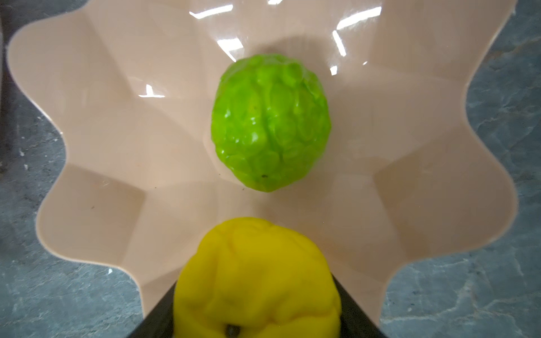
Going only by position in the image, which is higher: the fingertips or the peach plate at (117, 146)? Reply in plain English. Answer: The peach plate at (117, 146) is higher in the image.
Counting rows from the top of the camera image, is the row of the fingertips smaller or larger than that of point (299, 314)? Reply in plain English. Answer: The row number is smaller for the fingertips.
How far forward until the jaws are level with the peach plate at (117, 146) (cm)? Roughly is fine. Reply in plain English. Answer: 7cm ahead.
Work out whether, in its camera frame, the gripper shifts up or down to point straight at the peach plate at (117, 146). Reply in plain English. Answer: Up, in its own frame.
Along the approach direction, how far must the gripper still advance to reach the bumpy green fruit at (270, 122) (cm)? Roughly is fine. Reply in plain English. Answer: Around 3cm to go.
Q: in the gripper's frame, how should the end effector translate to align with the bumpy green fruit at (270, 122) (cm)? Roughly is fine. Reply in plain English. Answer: It needs 1cm right and 6cm up.
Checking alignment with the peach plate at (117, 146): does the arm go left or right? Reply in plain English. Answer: Left, I think.
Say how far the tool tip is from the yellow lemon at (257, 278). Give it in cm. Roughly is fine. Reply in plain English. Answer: The gap is 3cm.
